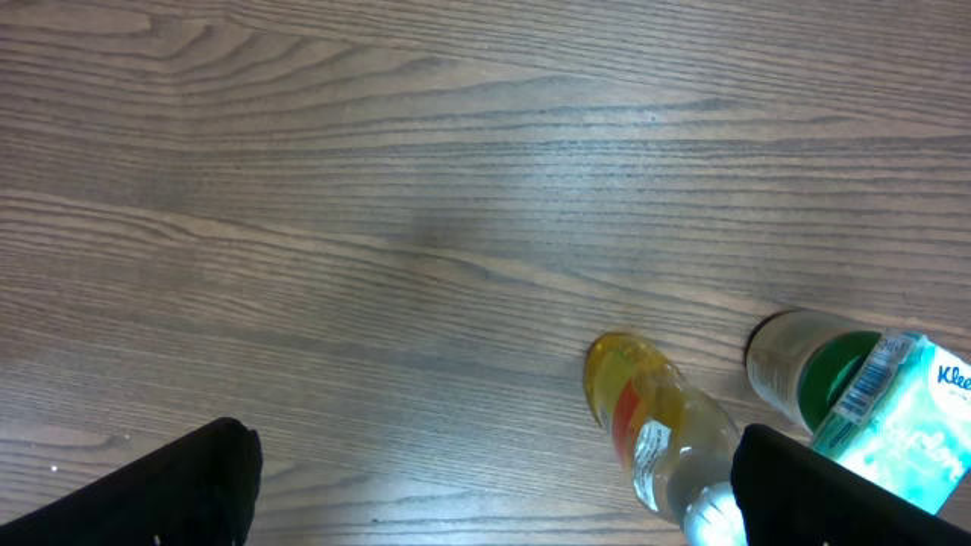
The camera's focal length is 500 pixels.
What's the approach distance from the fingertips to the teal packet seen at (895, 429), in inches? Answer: 3.7 in
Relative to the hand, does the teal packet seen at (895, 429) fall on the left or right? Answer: Right
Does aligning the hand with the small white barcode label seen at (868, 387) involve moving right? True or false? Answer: True
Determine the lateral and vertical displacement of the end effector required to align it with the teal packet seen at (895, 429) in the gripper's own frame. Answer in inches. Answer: Right 7.1 in / down 3.3 in
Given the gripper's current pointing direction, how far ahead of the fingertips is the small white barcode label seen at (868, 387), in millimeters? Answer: 108 mm
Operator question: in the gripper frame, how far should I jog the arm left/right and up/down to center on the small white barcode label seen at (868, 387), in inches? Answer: Right 6.9 in / down 2.9 in
